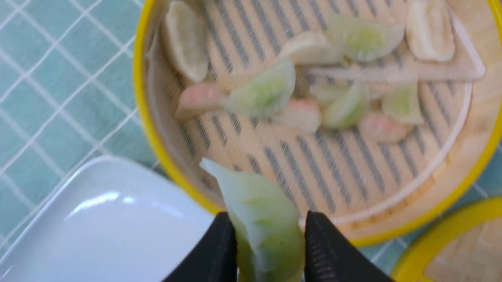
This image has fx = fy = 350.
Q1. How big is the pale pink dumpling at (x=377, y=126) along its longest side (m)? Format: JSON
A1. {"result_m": 0.035}

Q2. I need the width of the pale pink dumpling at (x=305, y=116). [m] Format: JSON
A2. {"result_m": 0.028}

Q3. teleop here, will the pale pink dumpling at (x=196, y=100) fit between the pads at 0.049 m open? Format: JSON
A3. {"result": true}

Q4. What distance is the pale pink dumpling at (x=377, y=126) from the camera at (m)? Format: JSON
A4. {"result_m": 0.262}

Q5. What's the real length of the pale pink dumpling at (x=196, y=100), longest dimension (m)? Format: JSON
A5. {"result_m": 0.037}

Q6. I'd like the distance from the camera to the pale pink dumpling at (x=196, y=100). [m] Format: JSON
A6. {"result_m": 0.269}

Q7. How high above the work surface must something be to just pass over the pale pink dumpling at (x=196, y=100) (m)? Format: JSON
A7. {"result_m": 0.041}

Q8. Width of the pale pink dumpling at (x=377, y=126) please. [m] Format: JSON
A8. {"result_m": 0.020}

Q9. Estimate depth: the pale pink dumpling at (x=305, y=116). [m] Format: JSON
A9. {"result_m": 0.258}

